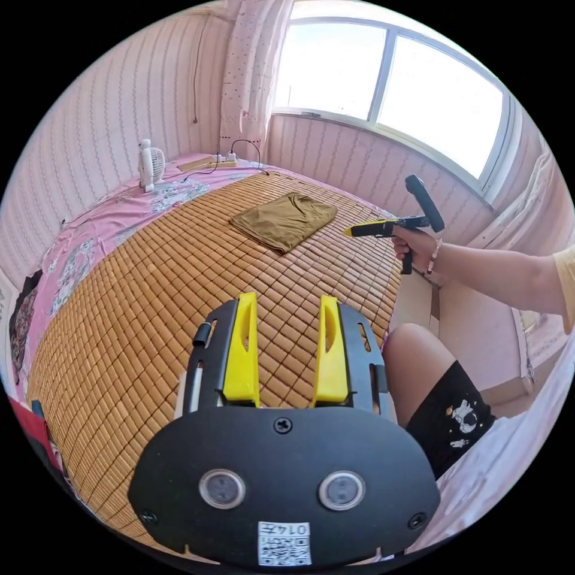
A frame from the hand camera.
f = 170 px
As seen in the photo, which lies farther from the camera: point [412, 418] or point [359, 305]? Point [359, 305].
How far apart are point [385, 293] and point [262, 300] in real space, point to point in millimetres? About 365 mm.
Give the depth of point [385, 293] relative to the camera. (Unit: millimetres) About 468 mm.
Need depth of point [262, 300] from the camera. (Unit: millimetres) About 413 mm.
